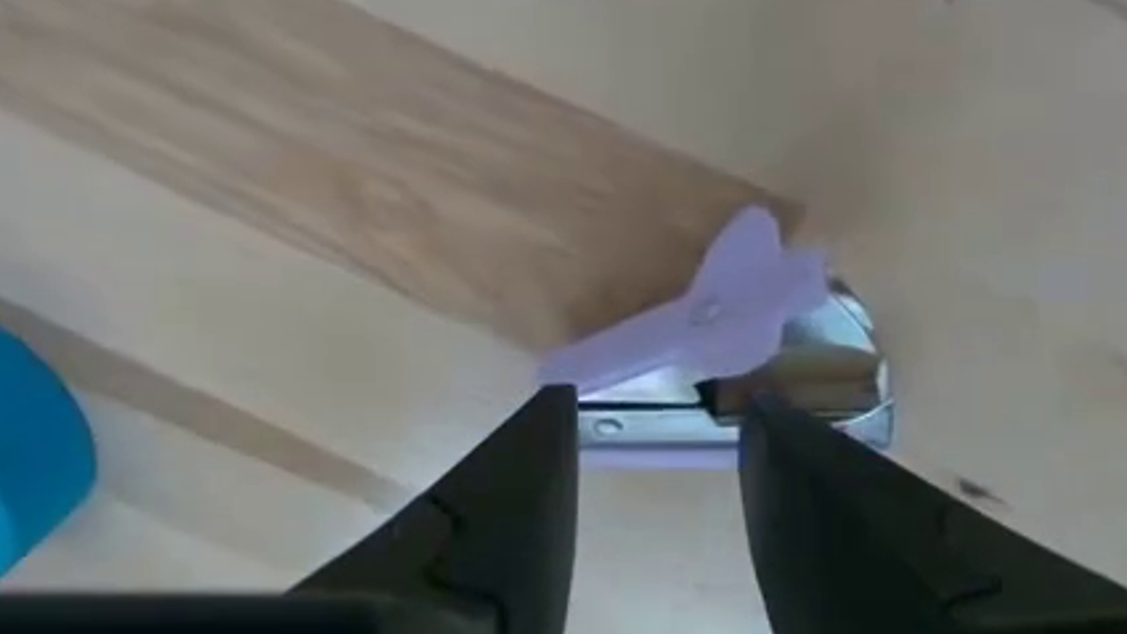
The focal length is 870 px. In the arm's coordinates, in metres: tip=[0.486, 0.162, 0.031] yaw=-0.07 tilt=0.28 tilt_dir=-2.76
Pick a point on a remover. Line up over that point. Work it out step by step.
Remover: at (717, 348)
Spot straight below the gripper: (687, 333)
Error right in the image ≈ 0.005 m
Error up in the image ≈ -0.002 m
Image right, in the arm's axes = (cos(yaw), sin(yaw)) = (cos(-0.07), sin(-0.07)) = (0.998, -0.070)
Image up, in the arm's axes = (-sin(yaw), cos(yaw)) = (0.070, 0.998)
Move = error right × image right + error up × image up = 0.005 × (0.998, -0.070) + (-0.002) × (0.070, 0.998) = (0.005, -0.002) m
Goal = tip + move = (0.486, 0.162) + (0.005, -0.002) = (0.491, 0.160) m
Distance to move = √(0.005² + (-0.002)²) = 0.005 m
Already lined up (within 0.02 m)? 0.005 < 0.02, so yes
